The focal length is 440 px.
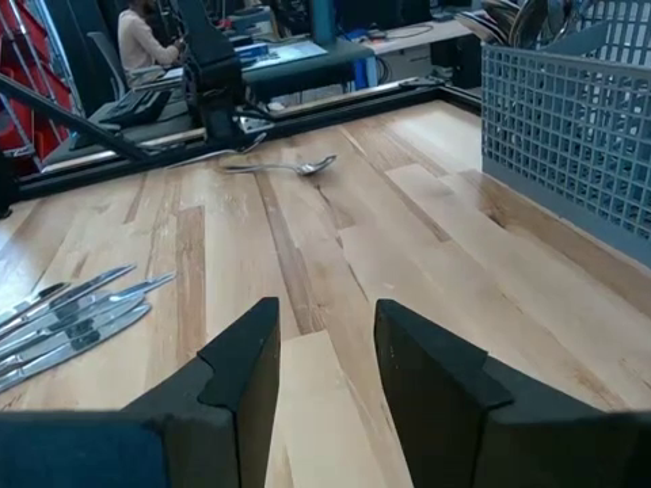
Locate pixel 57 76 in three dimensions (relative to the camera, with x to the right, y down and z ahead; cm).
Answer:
(-146.5, -91.6, 229.1)

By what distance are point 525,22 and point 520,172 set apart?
13.4 centimetres

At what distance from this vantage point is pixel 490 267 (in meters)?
0.350

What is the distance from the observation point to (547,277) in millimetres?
332

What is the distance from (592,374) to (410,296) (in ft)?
0.398

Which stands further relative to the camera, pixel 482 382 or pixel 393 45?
pixel 393 45

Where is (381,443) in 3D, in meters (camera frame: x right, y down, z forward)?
(0.029, 0.106, 0.234)

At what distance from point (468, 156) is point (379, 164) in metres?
0.106

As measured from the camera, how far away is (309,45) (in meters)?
1.147

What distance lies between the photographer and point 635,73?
0.962 ft

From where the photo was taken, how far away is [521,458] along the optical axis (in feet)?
0.174

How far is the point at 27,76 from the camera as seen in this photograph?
2.008 meters

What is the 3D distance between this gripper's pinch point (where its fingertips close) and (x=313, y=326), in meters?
0.215

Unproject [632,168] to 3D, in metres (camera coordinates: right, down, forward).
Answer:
(0.208, -0.051, 0.315)

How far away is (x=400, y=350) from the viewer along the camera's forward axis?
89 mm

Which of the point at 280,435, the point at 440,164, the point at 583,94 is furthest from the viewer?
the point at 440,164

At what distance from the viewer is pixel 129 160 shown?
688 millimetres

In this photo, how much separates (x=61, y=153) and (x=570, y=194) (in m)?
0.894

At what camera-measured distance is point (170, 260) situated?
1.416 ft

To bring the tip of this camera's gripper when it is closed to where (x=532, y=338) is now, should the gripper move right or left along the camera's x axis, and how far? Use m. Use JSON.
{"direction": "right", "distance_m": 0.126}

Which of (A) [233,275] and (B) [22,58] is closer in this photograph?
(A) [233,275]

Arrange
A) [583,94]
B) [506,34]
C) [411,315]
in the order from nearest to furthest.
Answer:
[411,315], [583,94], [506,34]

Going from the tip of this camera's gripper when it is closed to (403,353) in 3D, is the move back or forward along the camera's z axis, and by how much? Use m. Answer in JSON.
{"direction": "back", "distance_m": 0.022}

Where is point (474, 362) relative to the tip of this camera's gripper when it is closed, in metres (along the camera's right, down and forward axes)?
(0.022, 0.000, -0.035)

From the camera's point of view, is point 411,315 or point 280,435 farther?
point 280,435

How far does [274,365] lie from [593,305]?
28.2 cm

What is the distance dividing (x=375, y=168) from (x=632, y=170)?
282 mm
